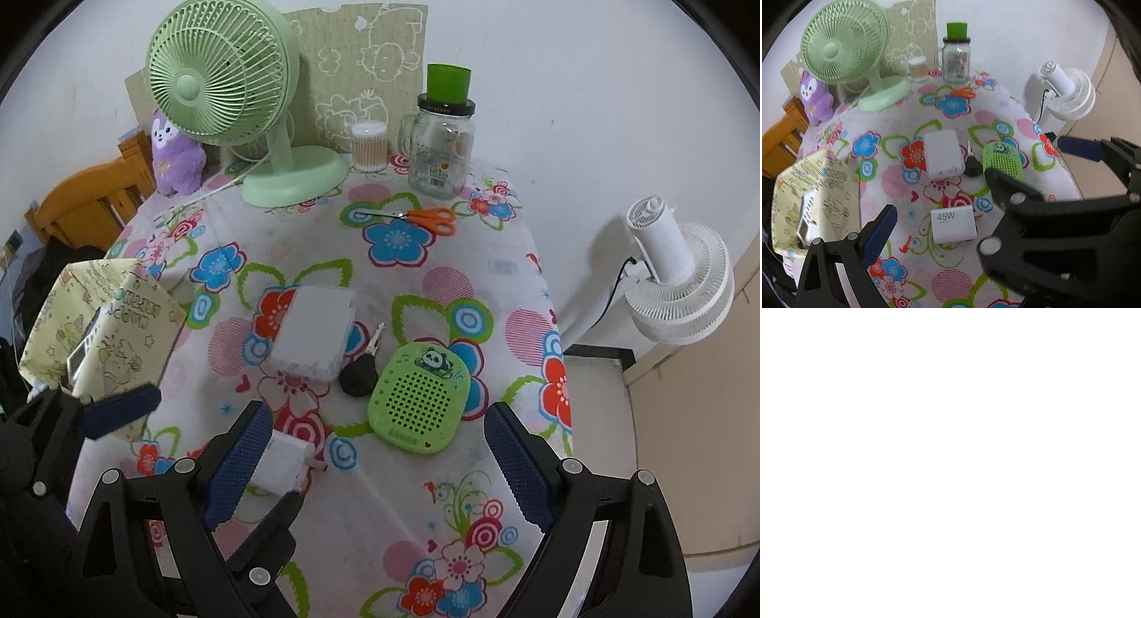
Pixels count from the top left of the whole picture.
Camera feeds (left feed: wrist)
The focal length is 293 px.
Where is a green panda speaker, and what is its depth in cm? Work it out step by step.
Pixel: (421, 395)
Endpoints: (378, 379), (462, 414)
Apparent span = √((462 - 378)² + (414 - 379)²) = 91 px
Physical span ≈ 7.4 cm
Depth = focal length · physical span / apparent span = 293 · 7.4 / 91 = 23.8 cm
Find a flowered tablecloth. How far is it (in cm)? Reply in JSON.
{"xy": [295, 228], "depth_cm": 34.8}
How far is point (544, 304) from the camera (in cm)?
28.2
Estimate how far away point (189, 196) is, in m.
0.422
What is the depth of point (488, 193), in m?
0.391
